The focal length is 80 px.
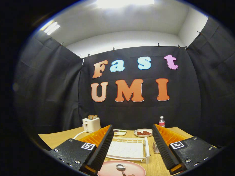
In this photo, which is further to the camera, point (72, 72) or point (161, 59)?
point (72, 72)

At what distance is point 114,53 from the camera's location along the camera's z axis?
1.24 metres

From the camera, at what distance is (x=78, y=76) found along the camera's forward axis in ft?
4.03

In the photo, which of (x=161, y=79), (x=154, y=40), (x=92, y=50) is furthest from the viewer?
(x=92, y=50)

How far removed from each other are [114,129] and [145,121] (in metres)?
0.40

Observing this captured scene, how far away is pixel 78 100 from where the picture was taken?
1.13 meters

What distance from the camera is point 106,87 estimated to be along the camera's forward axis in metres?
1.08

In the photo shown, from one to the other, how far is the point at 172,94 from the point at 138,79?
1.542ft

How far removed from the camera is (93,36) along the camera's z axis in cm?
202.9

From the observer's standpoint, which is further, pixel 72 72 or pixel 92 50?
pixel 92 50

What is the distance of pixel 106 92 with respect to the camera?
1058mm

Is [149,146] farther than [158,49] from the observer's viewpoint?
No

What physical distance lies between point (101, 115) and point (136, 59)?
3.285 ft

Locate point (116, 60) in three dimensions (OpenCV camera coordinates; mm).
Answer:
(-29, -463, 1163)

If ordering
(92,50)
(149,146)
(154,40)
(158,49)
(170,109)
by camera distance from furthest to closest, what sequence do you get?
(92,50)
(154,40)
(158,49)
(170,109)
(149,146)

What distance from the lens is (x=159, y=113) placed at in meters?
0.81

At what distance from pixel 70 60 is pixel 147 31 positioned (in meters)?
2.12

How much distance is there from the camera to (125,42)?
63.90 inches

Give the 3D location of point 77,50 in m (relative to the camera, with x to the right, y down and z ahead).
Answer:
(-1.235, -1.275, 1.984)

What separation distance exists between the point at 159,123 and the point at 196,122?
593mm

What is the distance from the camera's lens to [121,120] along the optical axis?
915 mm

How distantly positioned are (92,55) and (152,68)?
3.520 feet

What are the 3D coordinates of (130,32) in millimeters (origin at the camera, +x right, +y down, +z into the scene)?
(268, -1768, 1754)
